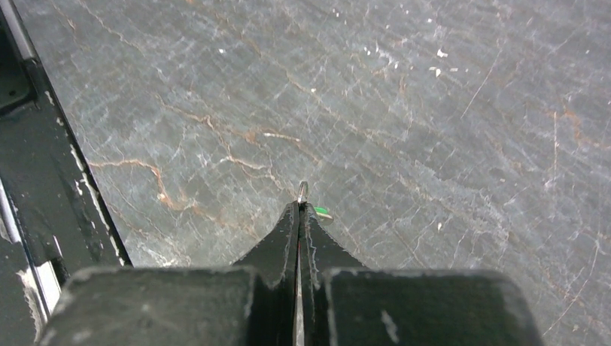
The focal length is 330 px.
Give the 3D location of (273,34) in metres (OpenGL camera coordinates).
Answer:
(-0.034, 0.147, -0.343)

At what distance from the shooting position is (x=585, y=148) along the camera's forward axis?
0.298 meters

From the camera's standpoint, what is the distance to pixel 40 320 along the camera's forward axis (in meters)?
0.234

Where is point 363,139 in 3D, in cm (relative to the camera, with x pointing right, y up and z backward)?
(5.3, 3.1, -29.8)

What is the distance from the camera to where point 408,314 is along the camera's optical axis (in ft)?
0.100

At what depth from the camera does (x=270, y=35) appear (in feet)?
1.121

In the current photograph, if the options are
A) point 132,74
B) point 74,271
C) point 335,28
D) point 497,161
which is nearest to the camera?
point 74,271

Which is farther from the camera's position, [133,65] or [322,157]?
[133,65]

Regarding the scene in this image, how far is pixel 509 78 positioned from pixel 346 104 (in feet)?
0.556

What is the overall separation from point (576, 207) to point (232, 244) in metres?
0.291

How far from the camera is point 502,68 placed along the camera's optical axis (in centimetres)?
33.1

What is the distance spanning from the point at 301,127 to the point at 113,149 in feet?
0.562

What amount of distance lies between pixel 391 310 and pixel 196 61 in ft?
1.129

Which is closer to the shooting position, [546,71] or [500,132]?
[500,132]

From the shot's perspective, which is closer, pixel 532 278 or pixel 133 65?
pixel 532 278

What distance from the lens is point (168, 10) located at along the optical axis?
354 mm

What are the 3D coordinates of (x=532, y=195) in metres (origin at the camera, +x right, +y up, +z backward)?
(0.196, -0.019, -0.280)

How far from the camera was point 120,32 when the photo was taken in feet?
1.119

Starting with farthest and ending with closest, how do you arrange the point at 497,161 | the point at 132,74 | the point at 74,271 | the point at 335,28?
the point at 335,28 > the point at 132,74 > the point at 497,161 > the point at 74,271

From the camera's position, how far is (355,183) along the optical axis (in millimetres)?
282

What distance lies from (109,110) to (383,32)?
287 mm

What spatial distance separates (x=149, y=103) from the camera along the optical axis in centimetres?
30.9

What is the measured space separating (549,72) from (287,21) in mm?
276
